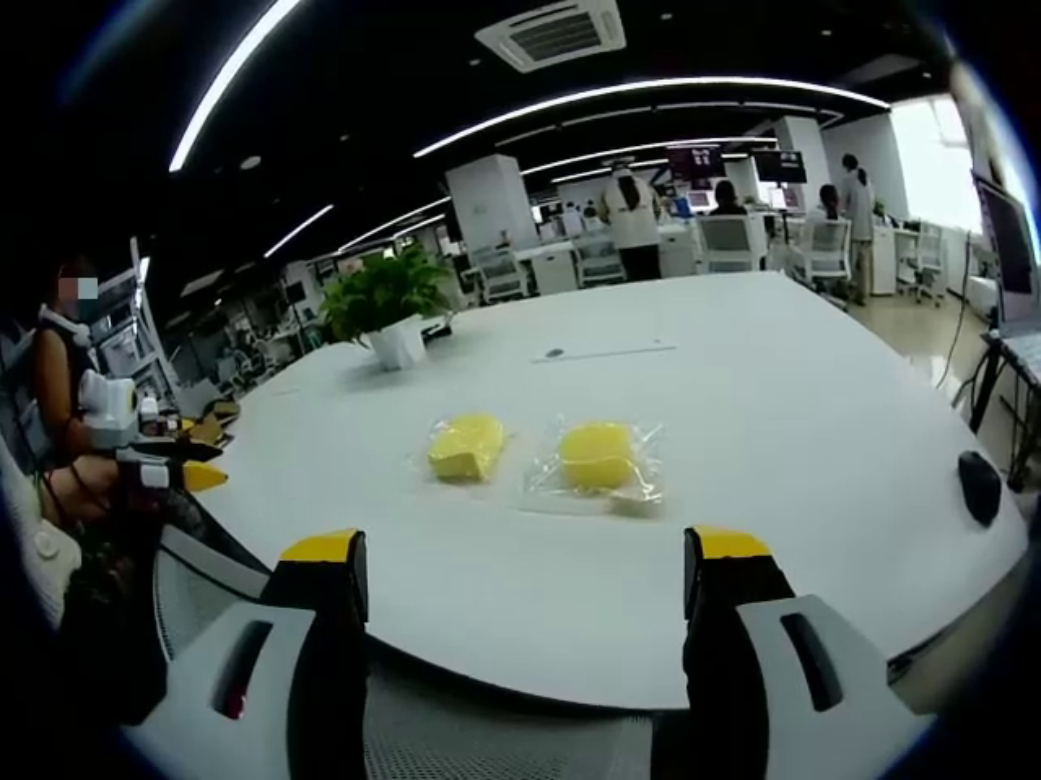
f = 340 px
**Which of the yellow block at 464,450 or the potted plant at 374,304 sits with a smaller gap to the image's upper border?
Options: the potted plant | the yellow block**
the potted plant

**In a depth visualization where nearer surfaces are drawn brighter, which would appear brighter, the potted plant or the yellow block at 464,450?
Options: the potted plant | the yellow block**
the yellow block

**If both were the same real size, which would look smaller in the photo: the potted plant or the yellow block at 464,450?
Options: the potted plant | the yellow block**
the potted plant

